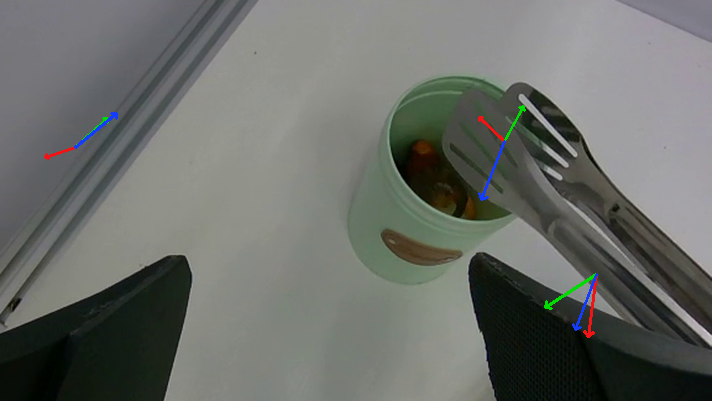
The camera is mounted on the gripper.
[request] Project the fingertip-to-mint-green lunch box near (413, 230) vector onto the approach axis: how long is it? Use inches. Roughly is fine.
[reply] For the fingertips to be even with the mint-green lunch box near (413, 230), the arm must advance 4 inches.
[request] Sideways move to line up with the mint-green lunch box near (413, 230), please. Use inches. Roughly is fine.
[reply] The lateral offset of the mint-green lunch box near (413, 230) from the gripper fingertips is 2 inches right.
